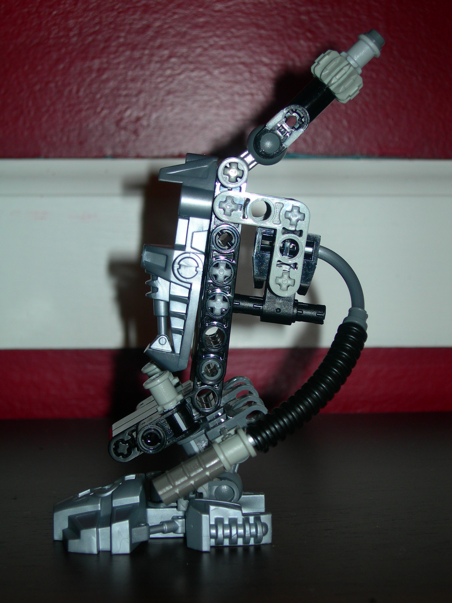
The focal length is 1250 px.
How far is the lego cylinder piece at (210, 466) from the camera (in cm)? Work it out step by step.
Edge pixels: (158, 495), (250, 439)
Real size ~ 2.5 cm
Size in the image = sqrt((250 - 158)**2 + (495 - 439)**2) = 108 px
Depth = focal length * real size / size in the image = 1250 * 2.5 / 108 = 28.9 cm
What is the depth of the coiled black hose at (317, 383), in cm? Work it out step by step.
Edge pixels: (364, 329), (256, 449)
Real size ~ 3.8 cm
Size in the image = sqrt((364 - 256)**2 + (449 - 329)**2) = 161 px
Depth = focal length * real size / size in the image = 1250 * 3.8 / 161 = 29.5 cm
